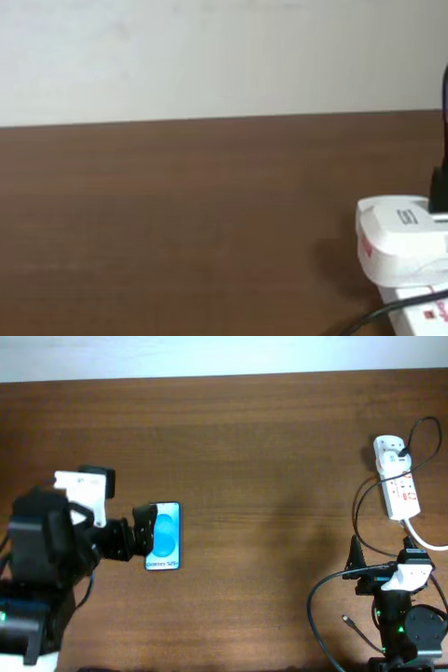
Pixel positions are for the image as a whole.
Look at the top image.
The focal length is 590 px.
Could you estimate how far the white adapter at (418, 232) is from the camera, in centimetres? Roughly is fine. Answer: Roughly 33 cm from the viewpoint.
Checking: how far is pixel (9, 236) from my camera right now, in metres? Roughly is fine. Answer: I'd estimate 0.45 m.
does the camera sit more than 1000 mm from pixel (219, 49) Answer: No
